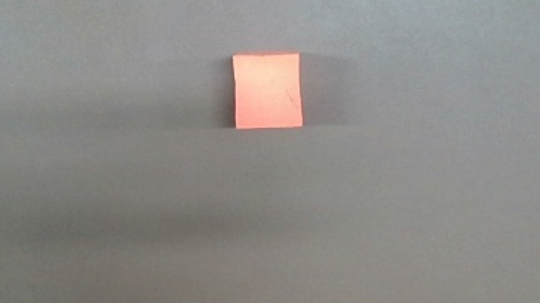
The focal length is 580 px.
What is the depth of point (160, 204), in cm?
59.4
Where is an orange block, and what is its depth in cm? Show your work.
Location: (269, 103)
Edges: (266, 54), (269, 127)
Size in pixels = sqrt((269 - 266)**2 + (127 - 54)**2) = 73 px
Physical size ~ 6.6 cm
Depth = focal length * physical size / size in pixels = 580 * 6.6 / 73 = 52.4 cm
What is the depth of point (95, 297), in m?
0.63
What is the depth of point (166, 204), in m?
0.59
